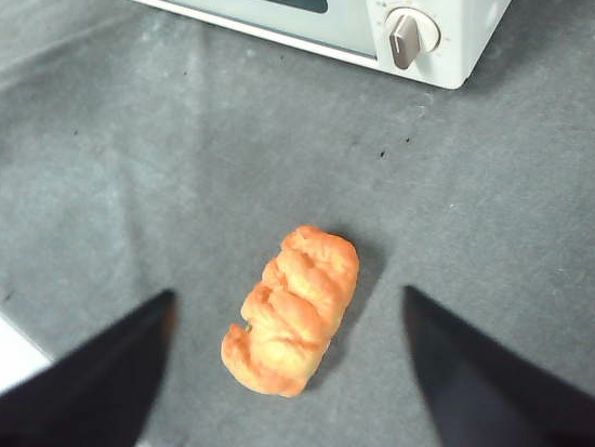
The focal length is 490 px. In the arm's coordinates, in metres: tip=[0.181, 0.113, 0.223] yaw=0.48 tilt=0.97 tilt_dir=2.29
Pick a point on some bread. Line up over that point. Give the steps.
Bread: pixel (292, 309)
Spot straight below the gripper: (400, 413)
Error right in the image ≈ -0.052 m
Error up in the image ≈ 0.054 m
Image right, in the arm's axes = (cos(yaw), sin(yaw)) = (cos(0.48), sin(0.48)) = (0.887, 0.462)
Image up, in the arm's axes = (-sin(yaw), cos(yaw)) = (-0.462, 0.887)
Move = error right * image right + error up * image up = -0.052 * (0.887, 0.462) + 0.054 * (-0.462, 0.887) = (-0.071, 0.024) m
New position = tip + move = (0.181, 0.113) + (-0.071, 0.024) = (0.110, 0.137) m
Distance to move = sqrt((-0.071)^2 + 0.024^2) = 0.075 m
Lined up to begin with (within 0.02 m)? 0.075 >= 0.02, so no
